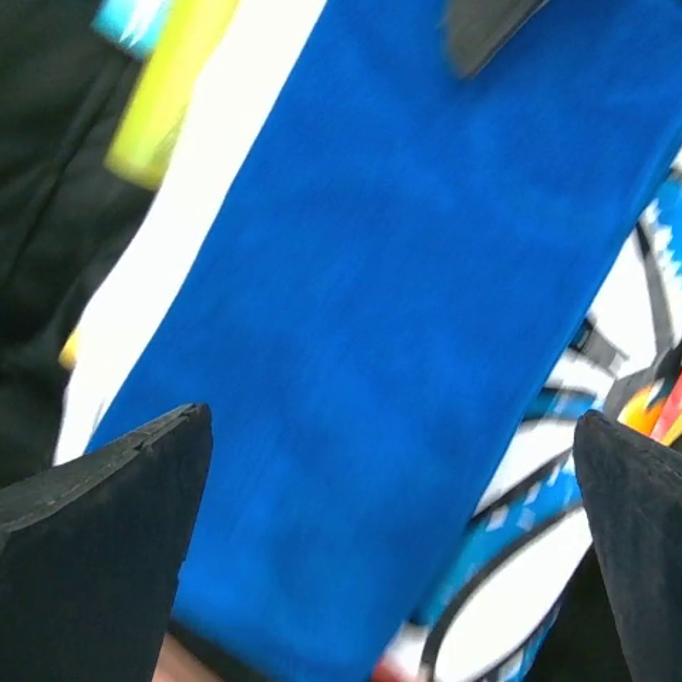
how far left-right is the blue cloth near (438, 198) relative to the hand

right by 1.7 cm

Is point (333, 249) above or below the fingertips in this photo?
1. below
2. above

2

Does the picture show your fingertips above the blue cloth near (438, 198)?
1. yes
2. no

2

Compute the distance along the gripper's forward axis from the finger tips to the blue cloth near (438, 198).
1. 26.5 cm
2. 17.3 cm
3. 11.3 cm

3

